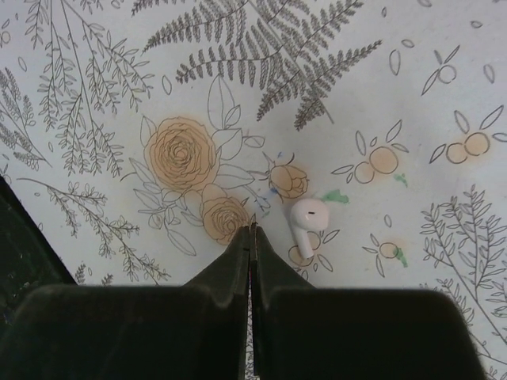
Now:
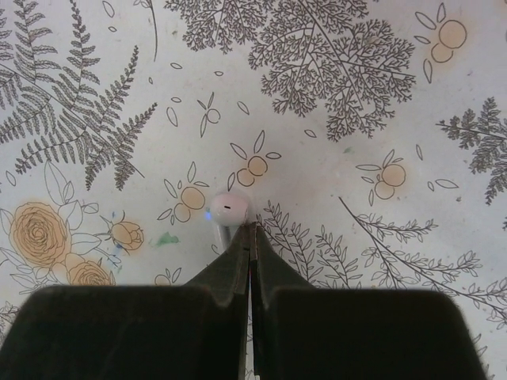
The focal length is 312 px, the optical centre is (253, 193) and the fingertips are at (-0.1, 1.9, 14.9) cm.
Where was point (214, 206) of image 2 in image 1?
[406, 175]
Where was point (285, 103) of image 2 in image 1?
out of view
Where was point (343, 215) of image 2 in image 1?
out of view
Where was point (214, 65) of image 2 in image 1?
[475, 12]
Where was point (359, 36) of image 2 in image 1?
out of view
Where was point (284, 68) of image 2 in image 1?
out of view
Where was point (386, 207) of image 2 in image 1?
out of view
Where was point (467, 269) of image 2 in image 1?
out of view
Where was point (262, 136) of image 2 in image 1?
[498, 112]
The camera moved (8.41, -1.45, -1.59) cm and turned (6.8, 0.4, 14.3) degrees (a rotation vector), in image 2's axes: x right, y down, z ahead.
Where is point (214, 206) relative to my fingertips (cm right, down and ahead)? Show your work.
Match in image 1: (406, 175)
Lens distortion: small
With the camera's turn undone = (406, 175) rotated by (-6.8, -0.4, -14.3) degrees = (398, 175)
Parallax in x = 398 - 214 = 184 px
Pixels from centre = 398 - 253 = 145 px
Depth = (focal length * move right - pixels from centre * move ahead) / parallax = (312 * 8.41 - 145 * (-1.59)) / 184 = (2623.92 - (-230.55)) / 184 = 2854.47 / 184 = 15.5 cm
Right of the camera = (x - centre x) * depth / focal length = (214 - 253) * 15.5 / 312 = -1.9 cm
Down from the camera = (y - centre y) * depth / focal length = (206 - 193) * 15.5 / 312 = 0.6 cm
From the fingertips = (right, down, depth) - fingertips = (-1.9, 0.6, 15.5) - (-0.1, 1.9, 14.9) = (-1.8, -1.3, 0.6) cm
Between the fingers? maybe
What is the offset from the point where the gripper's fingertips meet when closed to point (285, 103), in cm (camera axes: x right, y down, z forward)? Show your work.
Match in image 1: out of view, so can't triangulate
Depth by eye: about 14.0 cm
Right of the camera = (x - centre x) * depth / focal length = (285 - 253) * 14.0 / 312 = 1.4 cm
Down from the camera = (y - centre y) * depth / focal length = (103 - 193) * 14.0 / 312 = -4.0 cm
From the fingertips = (right, down, depth) - fingertips = (1.4, -4.0, 14.0) - (-0.1, 1.9, 14.9) = (1.5, -5.9, -0.9) cm
Between the fingers? no
